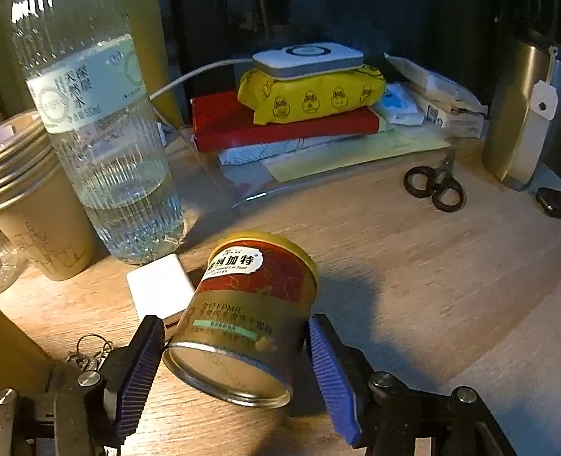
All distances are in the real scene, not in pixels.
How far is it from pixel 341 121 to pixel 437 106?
0.458ft

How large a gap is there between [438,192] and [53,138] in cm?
28.3

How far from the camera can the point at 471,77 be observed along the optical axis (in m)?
0.366

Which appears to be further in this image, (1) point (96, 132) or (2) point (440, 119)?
(2) point (440, 119)

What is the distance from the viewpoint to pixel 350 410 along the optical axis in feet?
0.225

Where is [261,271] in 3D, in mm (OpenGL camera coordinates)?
(-7, -18, -121)

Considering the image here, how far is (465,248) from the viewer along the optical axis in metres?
0.199

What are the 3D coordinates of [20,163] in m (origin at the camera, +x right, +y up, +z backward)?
(-0.136, 0.037, -0.116)

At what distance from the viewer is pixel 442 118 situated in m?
0.304

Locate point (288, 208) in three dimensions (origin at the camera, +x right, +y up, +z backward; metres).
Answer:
(0.006, 0.015, -0.232)

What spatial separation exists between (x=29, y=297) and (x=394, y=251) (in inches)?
10.59

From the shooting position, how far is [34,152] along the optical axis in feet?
0.400

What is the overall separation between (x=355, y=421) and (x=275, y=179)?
0.215m

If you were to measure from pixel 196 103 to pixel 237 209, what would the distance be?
0.152 m

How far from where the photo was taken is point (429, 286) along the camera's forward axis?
0.178 meters

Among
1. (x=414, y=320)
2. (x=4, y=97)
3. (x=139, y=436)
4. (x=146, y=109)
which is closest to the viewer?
(x=139, y=436)

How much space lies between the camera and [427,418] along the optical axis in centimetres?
6.5

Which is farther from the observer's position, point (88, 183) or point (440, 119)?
point (440, 119)

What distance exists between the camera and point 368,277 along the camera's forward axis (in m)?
0.184

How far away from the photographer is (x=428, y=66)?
423mm

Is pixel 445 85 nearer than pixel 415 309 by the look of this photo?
No

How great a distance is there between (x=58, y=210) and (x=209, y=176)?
13.8 cm

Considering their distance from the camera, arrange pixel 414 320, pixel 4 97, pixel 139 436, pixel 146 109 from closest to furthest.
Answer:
1. pixel 139 436
2. pixel 146 109
3. pixel 414 320
4. pixel 4 97
